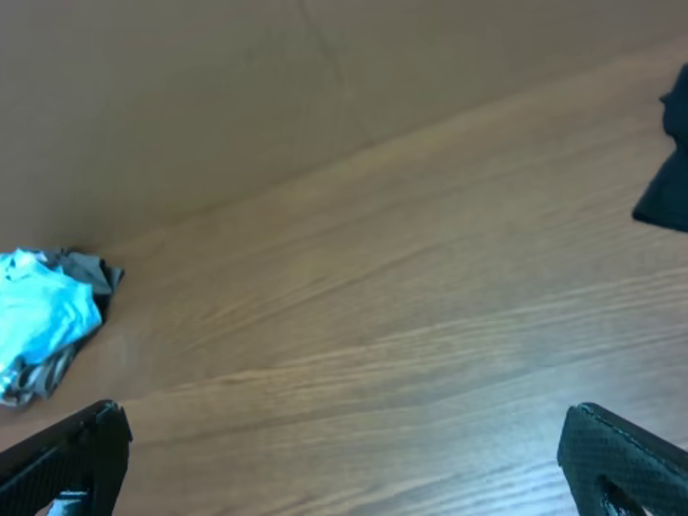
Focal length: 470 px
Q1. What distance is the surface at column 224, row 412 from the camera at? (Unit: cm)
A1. About 59.8cm

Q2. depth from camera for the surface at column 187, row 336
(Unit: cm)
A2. About 71.2cm

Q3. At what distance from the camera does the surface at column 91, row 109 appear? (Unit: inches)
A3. About 28.2in

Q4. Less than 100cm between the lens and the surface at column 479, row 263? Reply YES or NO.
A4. YES

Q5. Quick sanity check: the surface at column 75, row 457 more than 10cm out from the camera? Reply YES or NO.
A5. NO

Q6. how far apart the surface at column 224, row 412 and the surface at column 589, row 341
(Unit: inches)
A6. About 17.2in

